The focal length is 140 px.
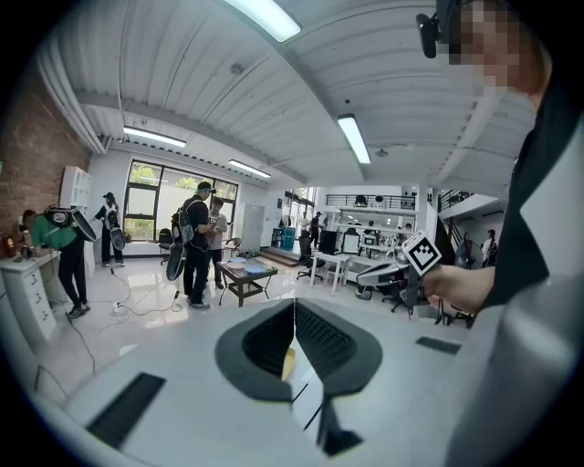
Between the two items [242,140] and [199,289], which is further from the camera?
[242,140]

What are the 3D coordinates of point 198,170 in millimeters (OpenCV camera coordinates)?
(-2863, -1900, 3478)

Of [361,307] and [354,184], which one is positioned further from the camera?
[354,184]

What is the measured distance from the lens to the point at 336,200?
5.112 metres

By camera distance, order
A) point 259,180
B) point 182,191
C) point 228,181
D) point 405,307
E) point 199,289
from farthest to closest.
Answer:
1. point 259,180
2. point 228,181
3. point 182,191
4. point 405,307
5. point 199,289

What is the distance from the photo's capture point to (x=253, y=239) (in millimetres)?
4840

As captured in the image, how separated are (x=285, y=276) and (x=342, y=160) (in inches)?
121.80

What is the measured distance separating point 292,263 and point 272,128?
135.19 inches

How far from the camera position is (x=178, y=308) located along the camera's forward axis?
54.58 inches

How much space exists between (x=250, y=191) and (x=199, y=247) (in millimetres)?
3863

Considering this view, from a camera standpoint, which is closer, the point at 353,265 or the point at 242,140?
the point at 242,140

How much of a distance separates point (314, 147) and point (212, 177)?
3.406 m

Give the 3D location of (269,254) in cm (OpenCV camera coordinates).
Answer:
(-82.1, 78.0, 473.1)

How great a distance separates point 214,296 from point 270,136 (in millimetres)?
2983

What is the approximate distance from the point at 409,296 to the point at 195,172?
4960 millimetres

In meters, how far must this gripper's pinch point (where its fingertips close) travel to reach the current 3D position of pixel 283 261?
4.175

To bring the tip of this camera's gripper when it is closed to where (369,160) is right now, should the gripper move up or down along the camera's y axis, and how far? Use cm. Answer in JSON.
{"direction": "up", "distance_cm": 129.4}

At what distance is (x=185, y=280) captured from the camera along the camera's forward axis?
161.9cm

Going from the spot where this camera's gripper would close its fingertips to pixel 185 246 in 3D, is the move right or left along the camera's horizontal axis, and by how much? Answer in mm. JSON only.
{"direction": "left", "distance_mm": 1312}

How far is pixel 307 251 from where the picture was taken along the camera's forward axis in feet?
10.605

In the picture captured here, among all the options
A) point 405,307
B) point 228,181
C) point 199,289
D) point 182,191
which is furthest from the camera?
point 228,181

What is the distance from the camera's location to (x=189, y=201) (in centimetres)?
142.7

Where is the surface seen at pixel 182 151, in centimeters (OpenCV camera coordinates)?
(-290.8, -212.4, 271.4)

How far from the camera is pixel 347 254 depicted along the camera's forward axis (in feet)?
9.714

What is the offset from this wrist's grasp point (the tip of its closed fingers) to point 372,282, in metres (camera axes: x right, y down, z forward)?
(0.167, 0.056, 0.160)

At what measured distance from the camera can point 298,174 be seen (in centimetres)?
411.6

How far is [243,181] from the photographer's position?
458.2 centimetres
